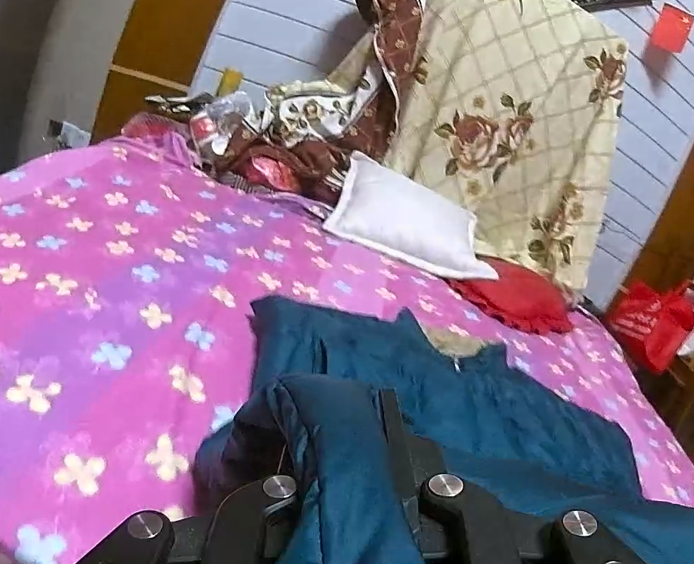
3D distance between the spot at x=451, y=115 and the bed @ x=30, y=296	1155mm
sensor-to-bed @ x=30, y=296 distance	376mm
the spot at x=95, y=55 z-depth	1236mm
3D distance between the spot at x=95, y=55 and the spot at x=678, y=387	2403mm
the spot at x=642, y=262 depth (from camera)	1452mm
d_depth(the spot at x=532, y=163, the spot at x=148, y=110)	201mm
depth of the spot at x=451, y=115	1193mm
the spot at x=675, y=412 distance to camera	1160mm
